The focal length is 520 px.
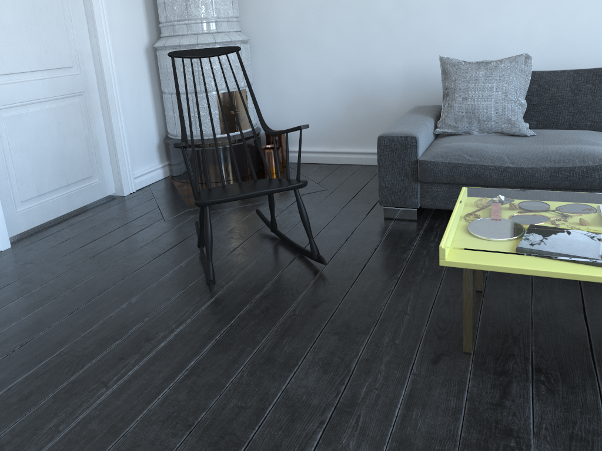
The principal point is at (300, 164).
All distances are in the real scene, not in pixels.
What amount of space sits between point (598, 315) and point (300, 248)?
49.7 inches

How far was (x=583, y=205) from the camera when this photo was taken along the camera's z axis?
10186mm

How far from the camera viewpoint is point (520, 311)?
1.89 metres

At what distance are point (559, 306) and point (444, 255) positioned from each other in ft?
2.24

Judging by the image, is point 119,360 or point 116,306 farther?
point 116,306

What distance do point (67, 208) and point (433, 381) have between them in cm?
266

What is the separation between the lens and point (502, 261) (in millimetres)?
1516

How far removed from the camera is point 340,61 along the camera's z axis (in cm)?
396

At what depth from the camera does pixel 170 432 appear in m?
1.44

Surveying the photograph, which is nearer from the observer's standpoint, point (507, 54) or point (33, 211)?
point (33, 211)

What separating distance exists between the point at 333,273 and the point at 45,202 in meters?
1.97

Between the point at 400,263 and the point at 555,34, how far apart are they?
2024 millimetres

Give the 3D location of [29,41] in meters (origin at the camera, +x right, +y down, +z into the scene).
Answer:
(-1.61, -0.73, 3.07)

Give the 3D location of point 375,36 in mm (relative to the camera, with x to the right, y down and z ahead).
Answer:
(550, -938, 3798)

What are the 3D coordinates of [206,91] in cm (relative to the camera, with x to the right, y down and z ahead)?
(-50, -38, 273)

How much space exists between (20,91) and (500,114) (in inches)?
109

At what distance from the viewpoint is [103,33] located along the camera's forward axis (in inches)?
138

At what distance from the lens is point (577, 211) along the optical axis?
10.2 metres

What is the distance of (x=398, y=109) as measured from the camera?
387 centimetres

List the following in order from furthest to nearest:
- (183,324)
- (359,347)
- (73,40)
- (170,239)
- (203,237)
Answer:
(73,40) > (170,239) > (203,237) > (183,324) > (359,347)

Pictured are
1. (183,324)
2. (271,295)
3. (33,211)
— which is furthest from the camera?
(33,211)

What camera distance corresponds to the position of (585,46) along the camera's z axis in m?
3.29

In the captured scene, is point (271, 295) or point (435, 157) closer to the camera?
point (271, 295)
